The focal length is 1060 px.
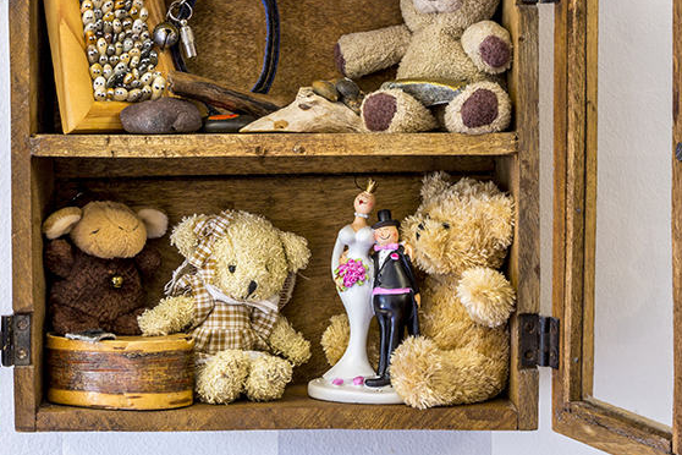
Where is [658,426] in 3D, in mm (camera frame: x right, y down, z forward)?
(294, 184, 1015)

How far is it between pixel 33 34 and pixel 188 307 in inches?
13.6

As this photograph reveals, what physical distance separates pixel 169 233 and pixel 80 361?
0.69 ft

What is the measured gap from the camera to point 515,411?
1128mm

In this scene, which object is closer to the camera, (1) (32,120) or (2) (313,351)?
(1) (32,120)

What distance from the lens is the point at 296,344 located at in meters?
1.23

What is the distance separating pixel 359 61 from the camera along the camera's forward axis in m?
1.21

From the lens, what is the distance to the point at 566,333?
43.4 inches

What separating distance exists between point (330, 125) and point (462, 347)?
28 centimetres

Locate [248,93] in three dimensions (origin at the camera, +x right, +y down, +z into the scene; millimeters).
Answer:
(-102, -148, 1163)

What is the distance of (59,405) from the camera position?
112 centimetres

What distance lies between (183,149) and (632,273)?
1.76ft

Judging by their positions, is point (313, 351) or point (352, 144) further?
point (313, 351)

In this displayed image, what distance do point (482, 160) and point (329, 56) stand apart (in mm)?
218

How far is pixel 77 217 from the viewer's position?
115 centimetres

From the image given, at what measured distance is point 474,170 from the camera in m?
1.26

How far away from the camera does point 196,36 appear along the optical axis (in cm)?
124

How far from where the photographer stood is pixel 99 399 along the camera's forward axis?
1105 millimetres

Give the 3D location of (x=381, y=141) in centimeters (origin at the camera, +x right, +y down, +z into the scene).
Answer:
(4, -9, 107)

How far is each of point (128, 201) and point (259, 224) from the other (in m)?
0.17
